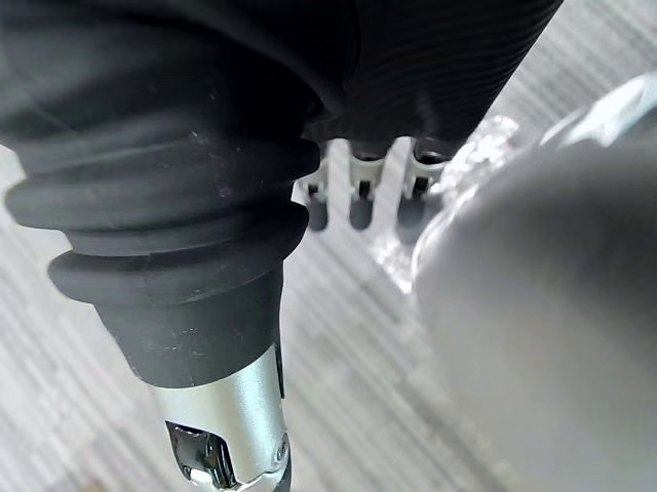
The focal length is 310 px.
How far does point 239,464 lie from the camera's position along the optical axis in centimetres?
7.8

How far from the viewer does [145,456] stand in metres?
0.781

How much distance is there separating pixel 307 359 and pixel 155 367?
59.9cm

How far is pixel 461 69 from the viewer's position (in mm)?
74

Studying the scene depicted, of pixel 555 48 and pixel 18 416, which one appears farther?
pixel 18 416

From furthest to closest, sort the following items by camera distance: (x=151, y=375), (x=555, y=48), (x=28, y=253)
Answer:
(x=28, y=253)
(x=555, y=48)
(x=151, y=375)

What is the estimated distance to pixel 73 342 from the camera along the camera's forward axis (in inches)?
30.66

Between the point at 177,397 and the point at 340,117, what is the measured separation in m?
0.082

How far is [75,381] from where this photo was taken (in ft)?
2.616

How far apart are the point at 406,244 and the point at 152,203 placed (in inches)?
21.35

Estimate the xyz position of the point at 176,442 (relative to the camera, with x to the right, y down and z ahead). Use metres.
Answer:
(-0.035, 0.045, 0.075)

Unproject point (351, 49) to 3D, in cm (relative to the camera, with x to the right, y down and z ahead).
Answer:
(0.6, -4.2, 6.3)

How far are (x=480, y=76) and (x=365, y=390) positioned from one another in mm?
627

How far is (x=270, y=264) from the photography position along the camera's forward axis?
0.216ft

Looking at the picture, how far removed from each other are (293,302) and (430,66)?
0.577 metres

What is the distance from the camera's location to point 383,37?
0.061 metres

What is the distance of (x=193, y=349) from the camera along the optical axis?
0.066 m

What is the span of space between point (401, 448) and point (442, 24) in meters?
0.717

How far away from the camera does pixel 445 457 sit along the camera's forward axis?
23.82 inches

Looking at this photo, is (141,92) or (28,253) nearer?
(141,92)

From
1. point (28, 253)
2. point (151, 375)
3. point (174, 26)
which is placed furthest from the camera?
point (28, 253)

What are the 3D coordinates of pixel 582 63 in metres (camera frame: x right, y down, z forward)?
(0.419, -0.316, 0.488)

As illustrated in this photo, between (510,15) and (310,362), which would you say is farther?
(310,362)
